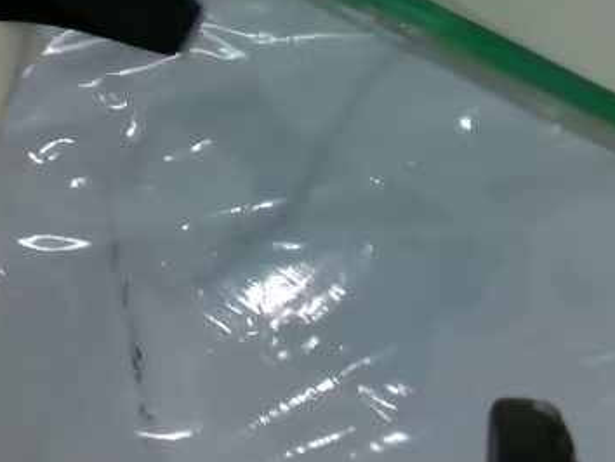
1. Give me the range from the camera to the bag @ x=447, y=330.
The camera is 330mm from the bag @ x=447, y=330.
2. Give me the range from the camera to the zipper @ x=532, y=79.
The camera is 337mm from the zipper @ x=532, y=79.
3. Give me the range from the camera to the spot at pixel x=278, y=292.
The camera is 360mm from the spot at pixel x=278, y=292.
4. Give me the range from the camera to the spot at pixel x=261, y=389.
The camera is 353mm from the spot at pixel x=261, y=389.
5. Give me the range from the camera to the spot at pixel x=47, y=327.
The camera is 401mm from the spot at pixel x=47, y=327.
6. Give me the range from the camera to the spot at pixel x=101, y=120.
The camera is 409mm from the spot at pixel x=101, y=120.
